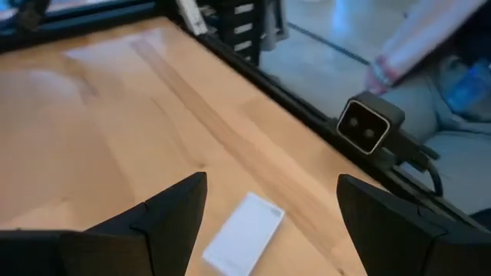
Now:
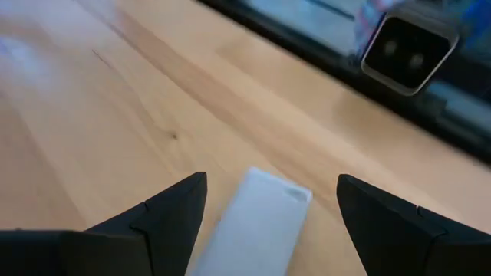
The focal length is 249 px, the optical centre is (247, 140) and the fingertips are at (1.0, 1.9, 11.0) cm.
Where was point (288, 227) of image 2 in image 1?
[265, 231]
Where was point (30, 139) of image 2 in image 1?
[111, 156]
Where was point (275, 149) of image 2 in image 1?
[267, 182]
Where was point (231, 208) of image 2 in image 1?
[230, 220]
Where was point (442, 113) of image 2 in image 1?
[390, 168]
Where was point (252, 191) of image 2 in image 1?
[247, 208]
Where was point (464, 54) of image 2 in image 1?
[400, 133]
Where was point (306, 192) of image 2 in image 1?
[281, 211]
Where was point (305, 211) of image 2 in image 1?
[278, 223]
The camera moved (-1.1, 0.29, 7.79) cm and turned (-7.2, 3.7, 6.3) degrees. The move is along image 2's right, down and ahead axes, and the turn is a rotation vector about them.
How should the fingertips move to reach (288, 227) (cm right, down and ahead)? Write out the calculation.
Match in image 1: (265, 231)
Lens distortion: small
With the camera's turn undone = (265, 231) rotated by (7.2, -3.7, -6.3) degrees = (256, 195)
Disparity in x = 256 - 288 = -32 px
Pixels from centre = 256 - 247 = 9 px
Depth = (focal length * move right - pixels from centre * move ahead) / disparity = (249 * (-1.1) - 9 * 7.79) / (-32) = (-273.9 - 70.11) / (-32) = -344.01 / (-32) = 10.8 cm
Right of the camera = (x - centre x) * depth / focal length = (288 - 247) * 10.8 / 249 = 1.8 cm
Down from the camera = (y - centre y) * depth / focal length = (227 - 140) * 10.8 / 249 = 3.8 cm
Offset = (right, down, depth) - fingertips = (1.8, 3.8, 10.8) - (1.0, 1.9, 11.0) = (0.8, 1.9, -0.2) cm
If I closed now, would that point be between the fingertips? maybe
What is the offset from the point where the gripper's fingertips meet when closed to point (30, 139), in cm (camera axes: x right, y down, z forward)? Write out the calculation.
Match in image 1: (111, 156)
Lens distortion: small
With the camera's turn undone = (111, 156) rotated by (7.2, -3.7, -6.3) degrees = (91, 141)
Disparity in x = 91 - 30 = 61 px
Pixels from centre = 91 - 247 = -156 px
Depth = (focal length * move right - pixels from centre * move ahead) / disparity = (249 * (-1.1) - (-156) * 7.79) / 61 = (-273.9 - (-1215.24)) / 61 = 941.34 / 61 = 15.4 cm
Right of the camera ≈ -13.6 cm
Down from the camera ≈ -0.1 cm
Offset = (right, down, depth) - fingertips = (-13.6, -0.1, 15.4) - (1.0, 1.9, 11.0) = (-14.6, -2.0, 4.4) cm
If I closed now, would that point be between the fingertips? no
